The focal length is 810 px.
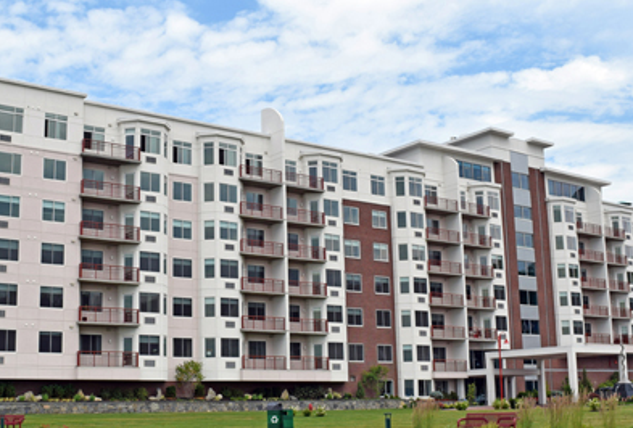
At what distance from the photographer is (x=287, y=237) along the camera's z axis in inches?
2619

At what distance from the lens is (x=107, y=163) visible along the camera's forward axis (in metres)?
57.4

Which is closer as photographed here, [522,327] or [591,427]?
[591,427]

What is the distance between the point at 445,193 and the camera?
78.2m

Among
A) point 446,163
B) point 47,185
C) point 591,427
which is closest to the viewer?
point 591,427

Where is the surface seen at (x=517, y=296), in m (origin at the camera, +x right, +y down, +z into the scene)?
(19.62, 8.19, 81.29)

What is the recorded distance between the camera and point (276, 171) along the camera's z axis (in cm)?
6510

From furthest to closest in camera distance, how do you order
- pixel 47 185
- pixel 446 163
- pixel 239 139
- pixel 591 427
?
pixel 446 163
pixel 239 139
pixel 47 185
pixel 591 427

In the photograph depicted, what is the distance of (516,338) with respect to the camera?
80.0 meters

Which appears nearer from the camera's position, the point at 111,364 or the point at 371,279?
the point at 111,364

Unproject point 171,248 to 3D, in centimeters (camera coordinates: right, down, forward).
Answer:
(-1084, 258, 5969)

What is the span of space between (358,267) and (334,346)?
7.52 m

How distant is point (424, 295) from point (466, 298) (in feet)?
21.0

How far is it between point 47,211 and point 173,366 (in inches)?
562

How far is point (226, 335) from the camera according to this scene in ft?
196

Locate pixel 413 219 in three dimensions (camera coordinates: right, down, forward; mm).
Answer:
(8537, 540, 73285)

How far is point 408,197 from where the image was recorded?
2890 inches

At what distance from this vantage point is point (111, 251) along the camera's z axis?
57.0 metres

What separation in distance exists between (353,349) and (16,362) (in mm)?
28581

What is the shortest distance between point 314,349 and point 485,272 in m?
21.1

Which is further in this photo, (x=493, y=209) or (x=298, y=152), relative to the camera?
(x=493, y=209)

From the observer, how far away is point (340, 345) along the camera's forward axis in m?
66.5

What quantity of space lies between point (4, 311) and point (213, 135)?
2092cm
